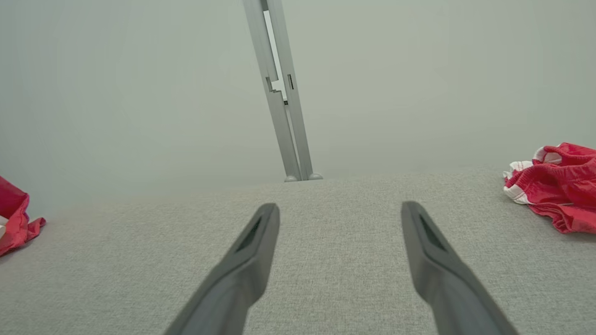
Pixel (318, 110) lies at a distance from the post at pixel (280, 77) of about 12 centimeters.
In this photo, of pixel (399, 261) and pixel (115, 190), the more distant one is pixel (115, 190).
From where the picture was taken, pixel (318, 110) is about 76 centimeters away.
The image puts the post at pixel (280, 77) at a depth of 75 centimeters.
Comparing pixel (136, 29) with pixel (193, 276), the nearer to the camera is pixel (193, 276).
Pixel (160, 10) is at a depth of 74 centimeters.
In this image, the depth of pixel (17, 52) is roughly 84 centimeters.
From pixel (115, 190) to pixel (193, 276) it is 79 centimeters.
